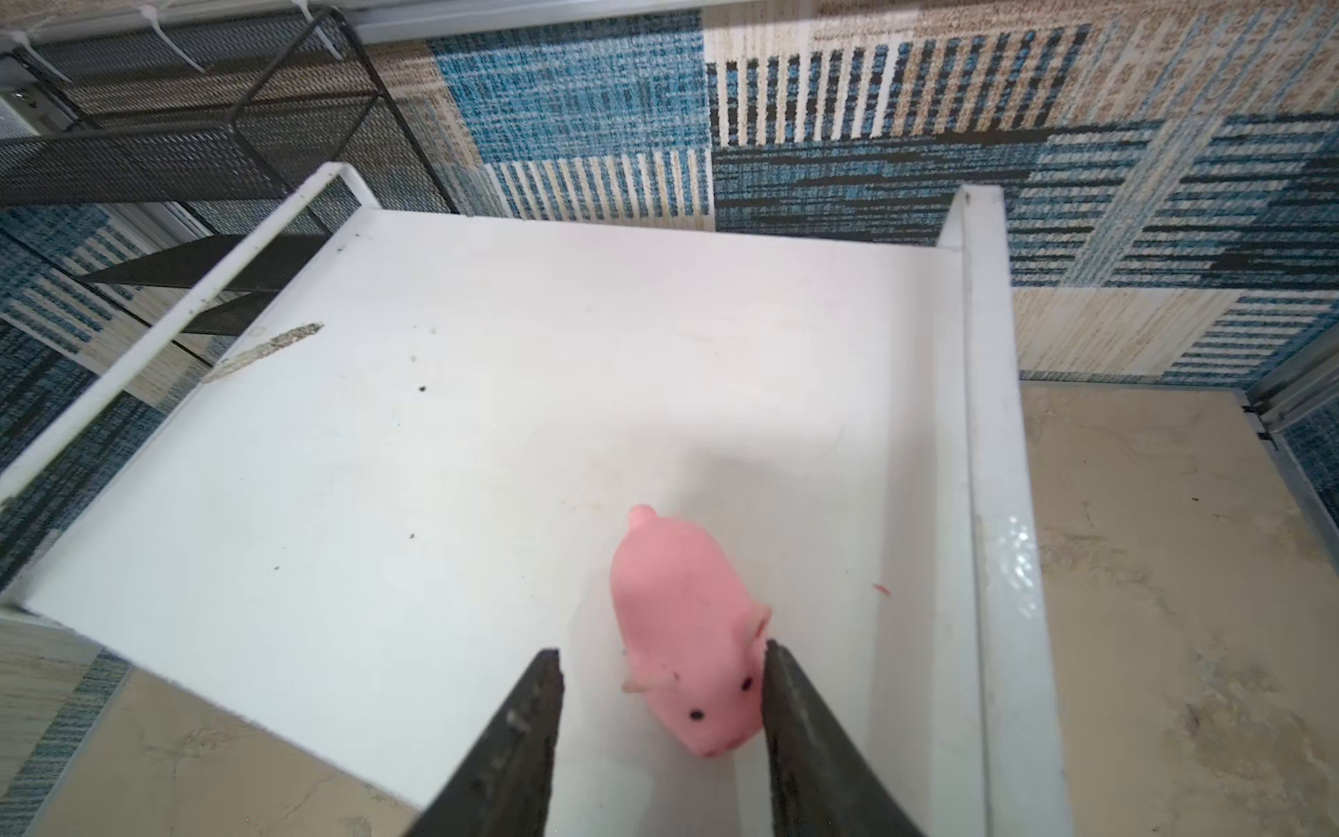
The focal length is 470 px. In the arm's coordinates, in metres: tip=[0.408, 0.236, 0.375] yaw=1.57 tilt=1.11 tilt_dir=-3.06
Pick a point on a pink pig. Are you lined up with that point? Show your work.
Pink pig: at (690, 617)
Going straight down, the gripper lands at: (657, 681)
Error right in the picture ≈ 0.008 m
Error up in the picture ≈ 0.010 m
Picture right, in the arm's axes = (cos(yaw), sin(yaw)) = (cos(1.57), sin(1.57)) = (0.001, 1.000)
Picture up, in the arm's axes = (-sin(yaw), cos(yaw)) = (-1.000, 0.001)
Move = error right × picture right + error up × picture up = 0.008 × (0.001, 1.000) + 0.010 × (-1.000, 0.001) = (-0.010, 0.008) m
Target = tip + move = (0.408, 0.236) + (-0.010, 0.008) = (0.398, 0.244) m
Distance to move = √((-0.010)² + 0.008²) = 0.013 m
Lined up (within 0.02 m)? 0.013 < 0.02, so yes
